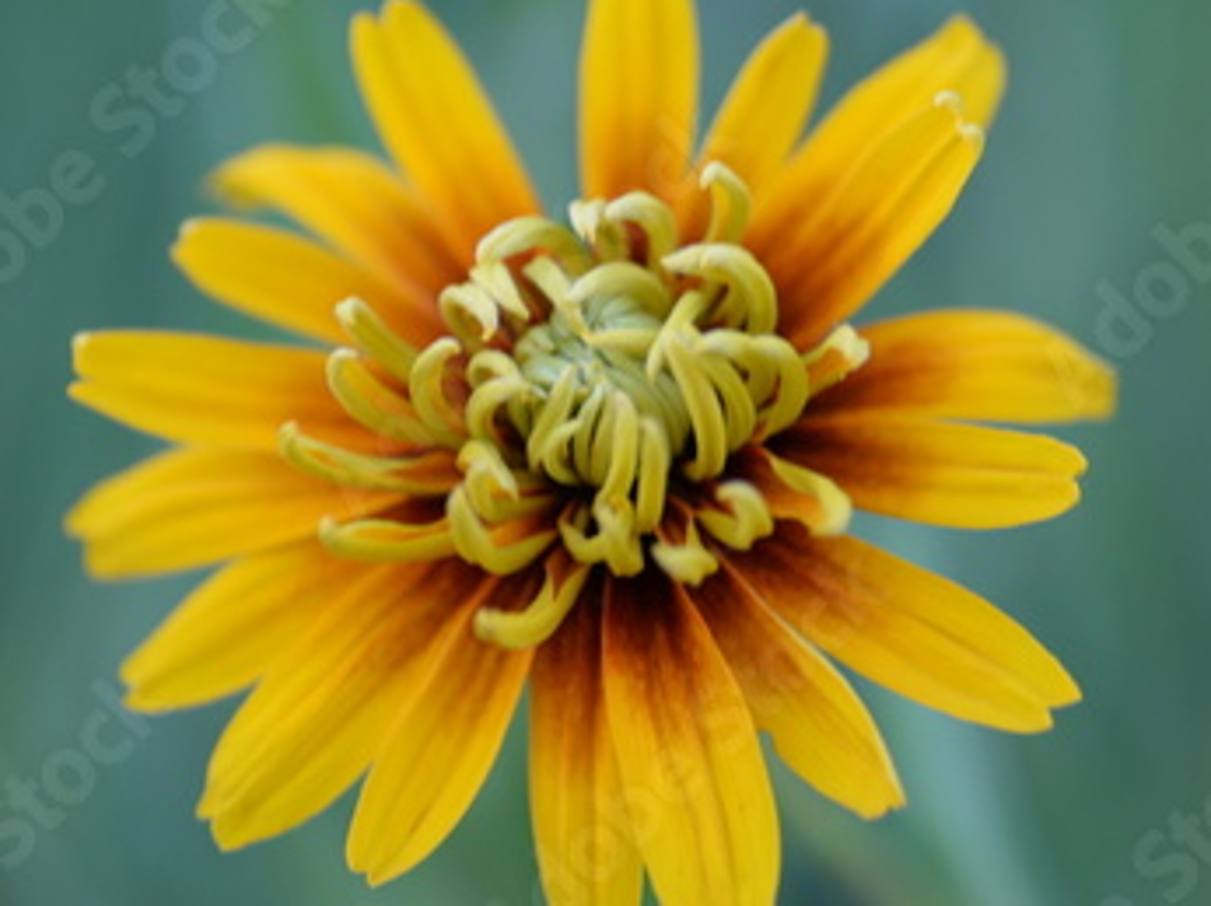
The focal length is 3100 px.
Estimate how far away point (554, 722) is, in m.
0.208
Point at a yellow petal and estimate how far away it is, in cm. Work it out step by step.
Position in the image: (908, 627)
Edges: (743, 554), (1062, 704)
Apparent size = sqrt((1062 - 743)^2 + (704 - 554)^2) = 353 px
True size: about 2.3 cm
Depth = focal length * true size / apparent size = 3100 * 2.3 / 353 = 20.2 cm
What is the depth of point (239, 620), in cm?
21.5
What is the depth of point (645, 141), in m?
0.228
